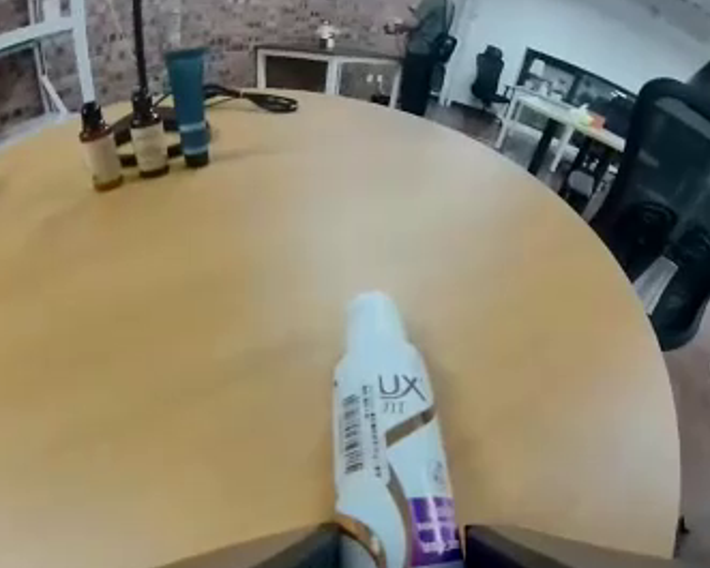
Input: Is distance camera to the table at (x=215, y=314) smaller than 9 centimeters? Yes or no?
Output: No
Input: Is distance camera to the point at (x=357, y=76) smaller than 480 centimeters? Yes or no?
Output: Yes
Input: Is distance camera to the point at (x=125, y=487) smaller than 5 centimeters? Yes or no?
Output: No
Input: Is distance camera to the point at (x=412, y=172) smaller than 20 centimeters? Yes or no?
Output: No
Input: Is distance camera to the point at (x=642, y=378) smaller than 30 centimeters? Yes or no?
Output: Yes
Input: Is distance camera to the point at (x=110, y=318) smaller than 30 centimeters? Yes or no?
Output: Yes
